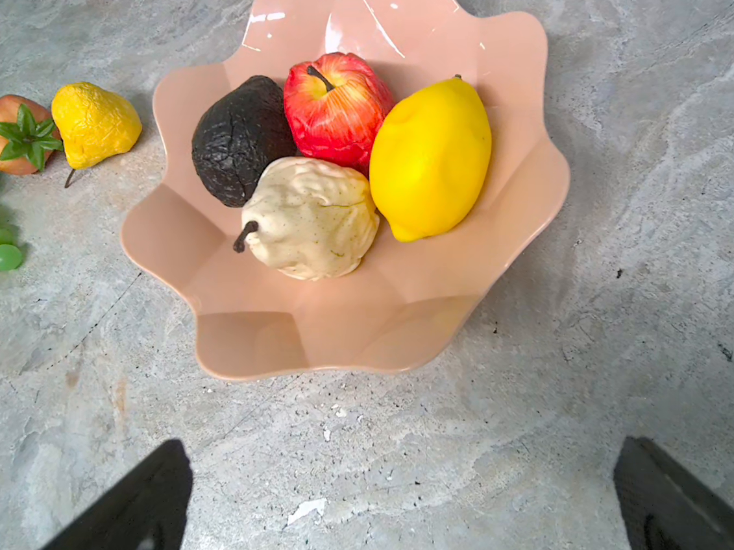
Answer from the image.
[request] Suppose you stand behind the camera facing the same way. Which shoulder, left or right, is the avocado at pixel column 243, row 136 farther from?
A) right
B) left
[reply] A
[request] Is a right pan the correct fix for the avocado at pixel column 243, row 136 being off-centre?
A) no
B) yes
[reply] A
